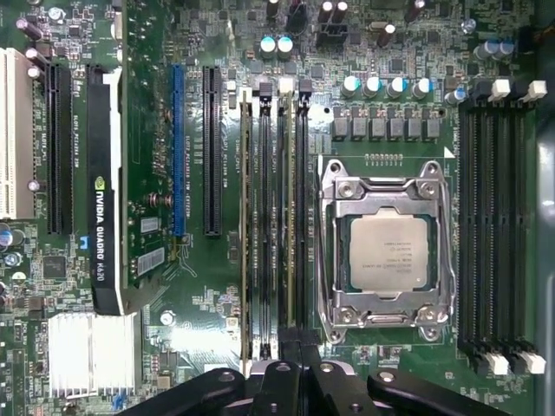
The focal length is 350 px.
Keeping the processor socket where it is, which way must the motherboard @ (200, 287) be moved to reach it, right or left?
right
Does the processor socket measure over 0.08 m across?
no
